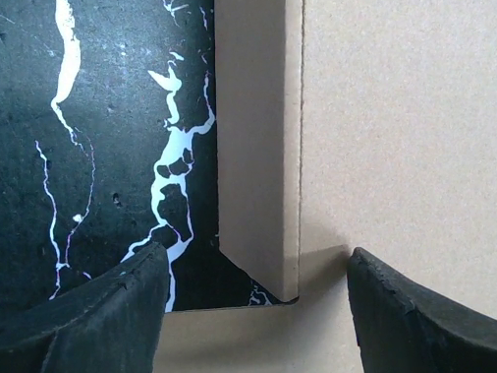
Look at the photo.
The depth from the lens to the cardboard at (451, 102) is 15.7 cm.
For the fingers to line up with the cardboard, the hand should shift 7.3 cm right.
